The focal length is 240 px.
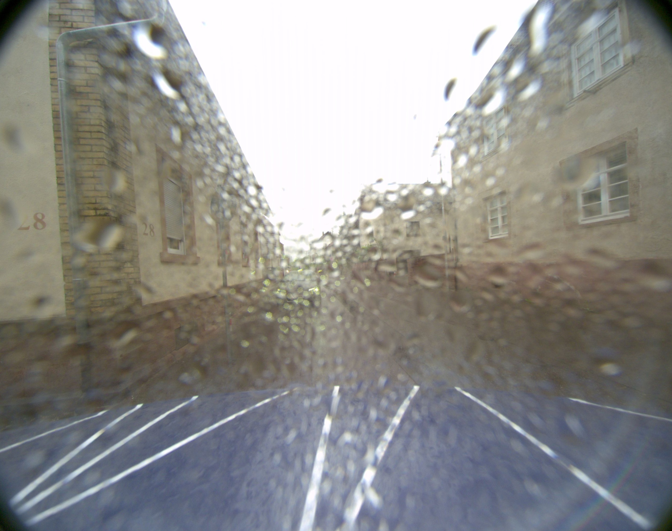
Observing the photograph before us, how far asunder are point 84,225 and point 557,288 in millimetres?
9240

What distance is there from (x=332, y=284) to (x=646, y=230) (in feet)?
57.8

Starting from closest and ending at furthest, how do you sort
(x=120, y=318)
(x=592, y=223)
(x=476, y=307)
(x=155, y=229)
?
(x=120, y=318) < (x=155, y=229) < (x=592, y=223) < (x=476, y=307)

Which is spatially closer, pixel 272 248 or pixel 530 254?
pixel 530 254

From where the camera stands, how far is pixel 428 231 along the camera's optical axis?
69.9ft

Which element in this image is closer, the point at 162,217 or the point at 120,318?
the point at 120,318

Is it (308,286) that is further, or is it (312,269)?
(312,269)

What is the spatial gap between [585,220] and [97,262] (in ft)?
30.2

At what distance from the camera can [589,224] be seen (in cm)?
547

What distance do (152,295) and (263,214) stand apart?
10.3 metres

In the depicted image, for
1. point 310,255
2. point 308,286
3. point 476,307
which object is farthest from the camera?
point 310,255

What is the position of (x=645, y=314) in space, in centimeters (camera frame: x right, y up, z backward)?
(585, -87, -448)

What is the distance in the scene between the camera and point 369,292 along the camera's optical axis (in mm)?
13337

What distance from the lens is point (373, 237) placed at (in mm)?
24135

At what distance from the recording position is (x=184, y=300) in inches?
190

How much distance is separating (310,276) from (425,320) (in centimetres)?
594

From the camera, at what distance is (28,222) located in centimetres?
278

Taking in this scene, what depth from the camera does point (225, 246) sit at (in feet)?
25.9

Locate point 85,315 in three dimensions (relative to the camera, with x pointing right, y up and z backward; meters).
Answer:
(-3.02, -0.56, -2.83)

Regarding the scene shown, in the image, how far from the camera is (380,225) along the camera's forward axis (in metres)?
21.5

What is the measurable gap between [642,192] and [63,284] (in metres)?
9.25

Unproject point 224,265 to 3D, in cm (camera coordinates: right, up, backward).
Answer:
(-351, 7, -733)

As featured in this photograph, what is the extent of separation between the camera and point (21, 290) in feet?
9.15
